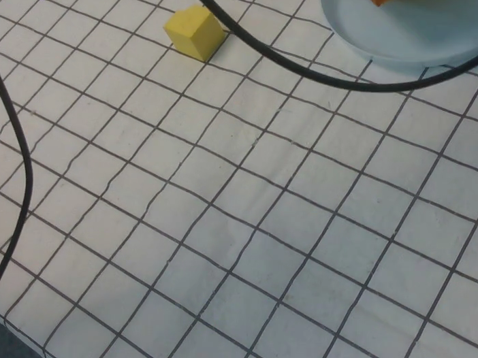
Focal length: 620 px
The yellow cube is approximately 50 mm in width.
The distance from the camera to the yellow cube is 559 mm.
